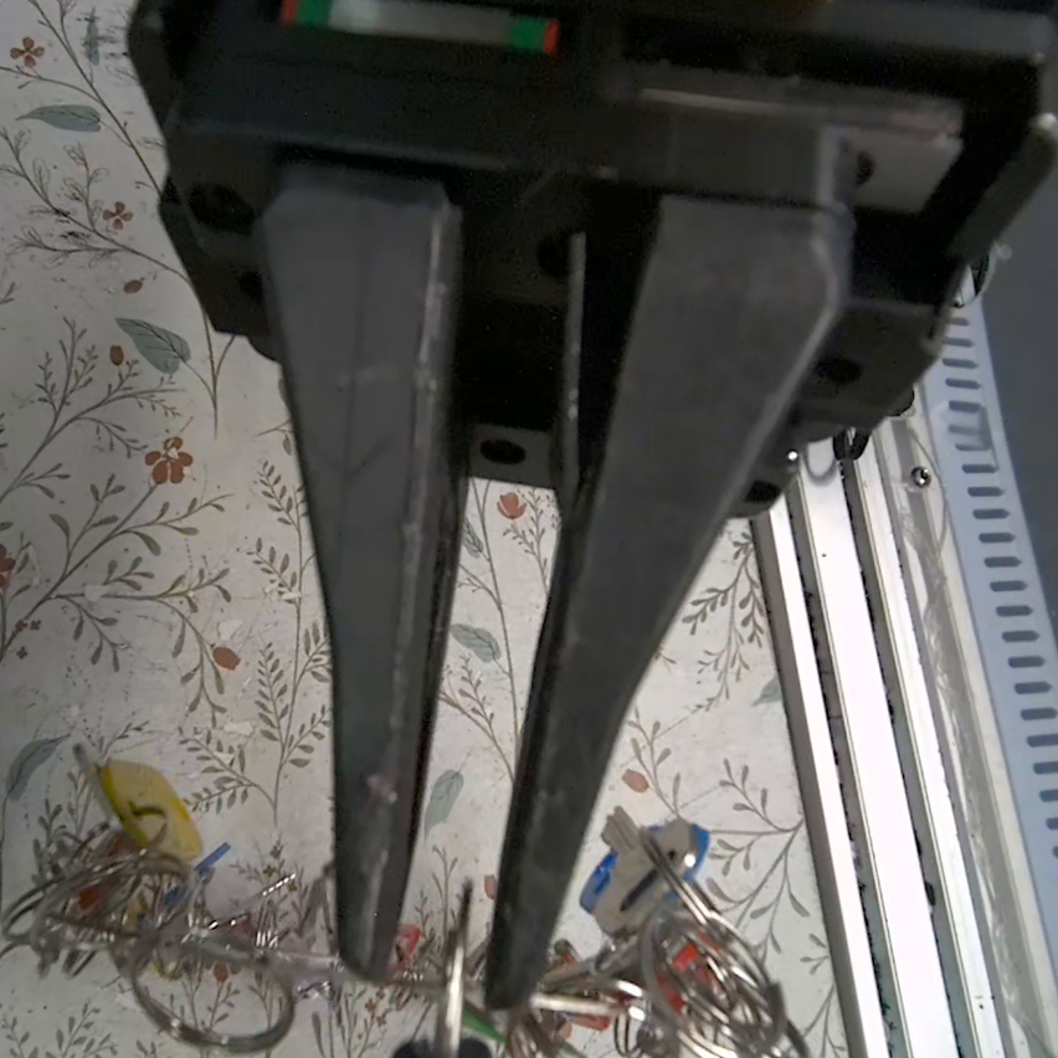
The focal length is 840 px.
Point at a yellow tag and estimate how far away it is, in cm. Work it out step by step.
Pixel: (140, 796)
Edges: (121, 760), (176, 859)
Span in pixels = sqrt((176 - 121)**2 + (859 - 760)**2) = 113 px
True span ~ 4.0 cm
Depth = focal length * true span / span in pixels = 840 * 4.0 / 113 = 29.7 cm
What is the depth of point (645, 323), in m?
0.09
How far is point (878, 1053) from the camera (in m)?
0.33
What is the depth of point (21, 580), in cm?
32.0
